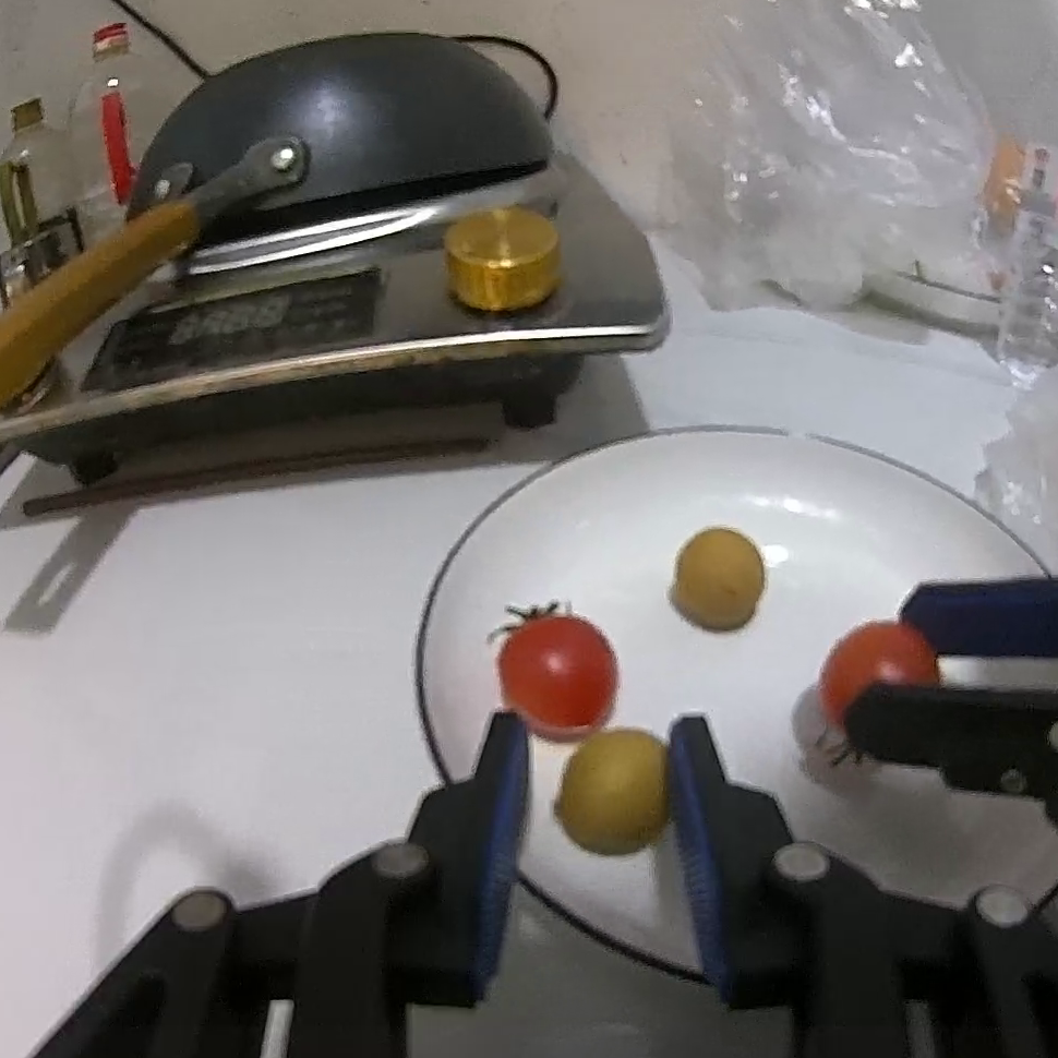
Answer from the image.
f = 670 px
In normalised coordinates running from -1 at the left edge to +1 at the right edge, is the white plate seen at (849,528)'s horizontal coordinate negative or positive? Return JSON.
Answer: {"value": "positive"}
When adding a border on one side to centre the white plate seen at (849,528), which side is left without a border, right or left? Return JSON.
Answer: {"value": "left"}
